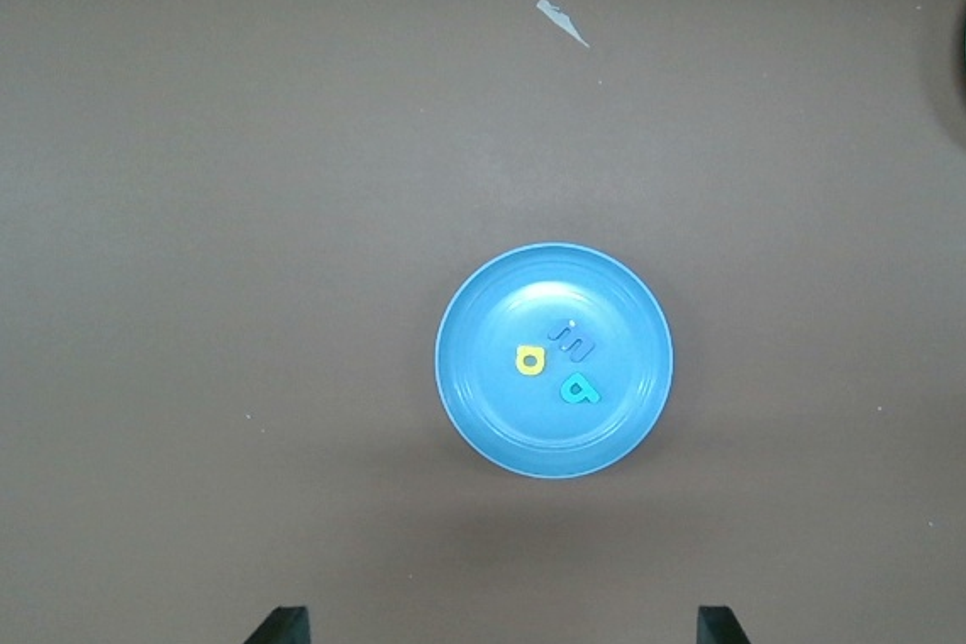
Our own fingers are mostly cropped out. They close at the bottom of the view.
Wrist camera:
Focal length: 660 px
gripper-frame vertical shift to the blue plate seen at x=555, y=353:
Up by 4 centimetres.
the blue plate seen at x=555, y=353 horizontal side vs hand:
Right.
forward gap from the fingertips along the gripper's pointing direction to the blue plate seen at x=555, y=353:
40 centimetres.
